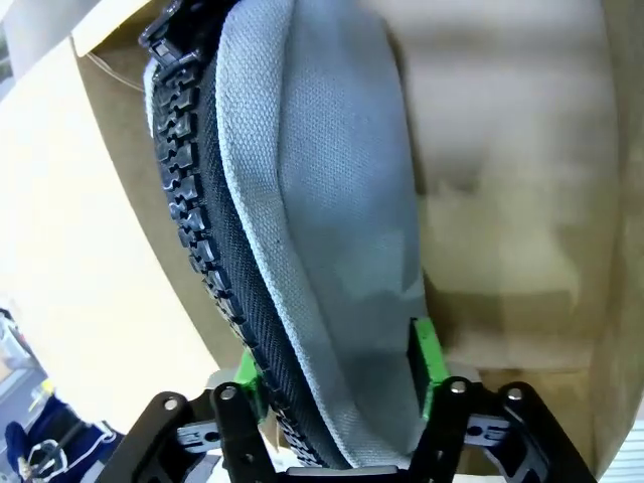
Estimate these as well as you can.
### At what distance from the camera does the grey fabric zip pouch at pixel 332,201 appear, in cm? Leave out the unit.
11.0

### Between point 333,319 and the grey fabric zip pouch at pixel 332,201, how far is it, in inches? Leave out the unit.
1.5

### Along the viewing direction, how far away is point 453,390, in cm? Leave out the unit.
9.9

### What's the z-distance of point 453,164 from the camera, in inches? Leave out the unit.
6.1

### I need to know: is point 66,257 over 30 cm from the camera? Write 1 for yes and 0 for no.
0

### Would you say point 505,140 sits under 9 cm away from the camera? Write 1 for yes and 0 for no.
0

